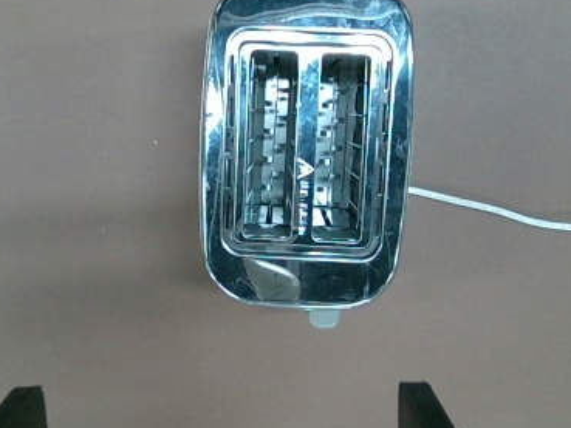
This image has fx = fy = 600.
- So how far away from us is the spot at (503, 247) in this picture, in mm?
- I'd say 636 mm.
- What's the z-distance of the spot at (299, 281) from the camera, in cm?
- 46 cm.
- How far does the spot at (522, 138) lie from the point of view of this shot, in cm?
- It's roughly 62 cm from the lens.
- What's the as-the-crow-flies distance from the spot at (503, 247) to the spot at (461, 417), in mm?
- My estimate is 192 mm.
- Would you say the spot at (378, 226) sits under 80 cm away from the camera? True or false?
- true
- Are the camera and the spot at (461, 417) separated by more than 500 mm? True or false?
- true
